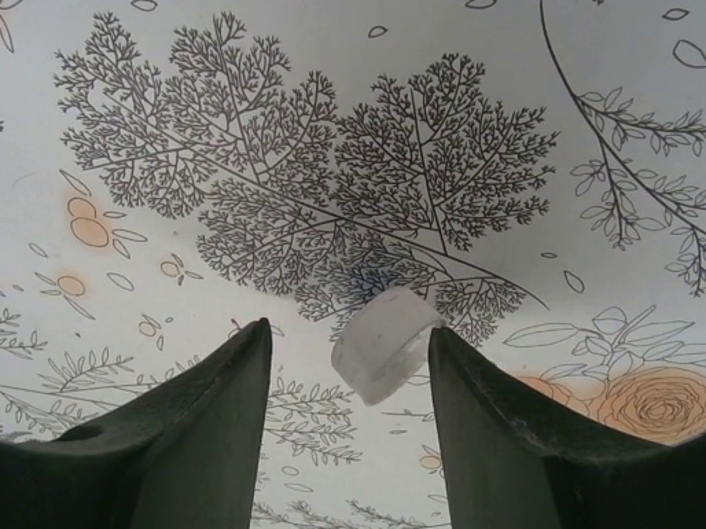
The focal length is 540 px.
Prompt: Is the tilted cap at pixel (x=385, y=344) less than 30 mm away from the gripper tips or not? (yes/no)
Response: Yes

